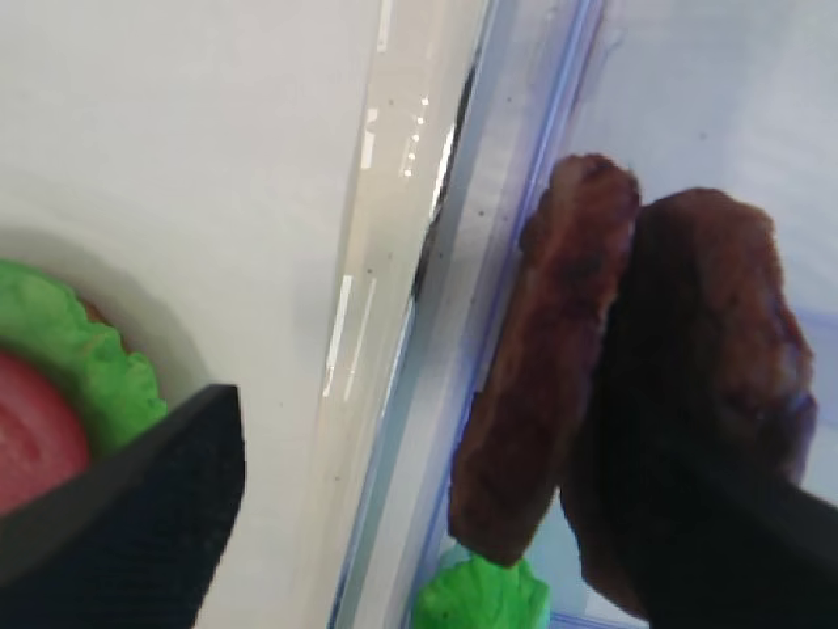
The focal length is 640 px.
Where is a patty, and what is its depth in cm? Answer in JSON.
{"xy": [528, 413], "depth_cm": 10.3}
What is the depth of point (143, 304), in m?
0.197
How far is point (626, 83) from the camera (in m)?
0.176
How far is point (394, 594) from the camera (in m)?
0.227
